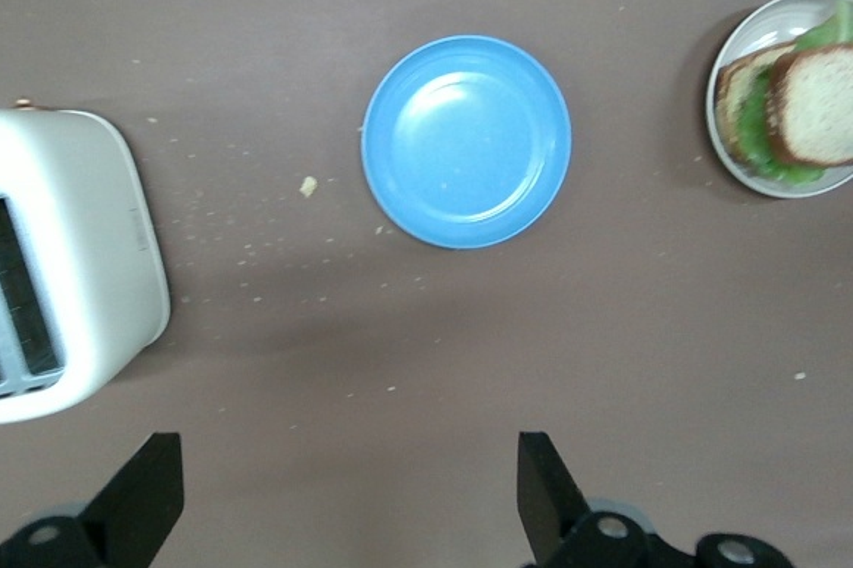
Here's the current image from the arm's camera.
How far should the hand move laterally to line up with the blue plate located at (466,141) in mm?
Close to 85mm to the right.
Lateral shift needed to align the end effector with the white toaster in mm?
229mm to the left to line up with the white toaster.
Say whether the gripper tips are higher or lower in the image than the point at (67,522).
The gripper tips are higher in the image.
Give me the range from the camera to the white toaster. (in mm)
That's 389mm.
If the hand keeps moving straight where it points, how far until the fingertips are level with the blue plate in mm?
Estimated 396mm.
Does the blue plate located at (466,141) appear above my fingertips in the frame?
Yes.
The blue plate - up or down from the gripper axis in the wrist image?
Up, in its own frame.
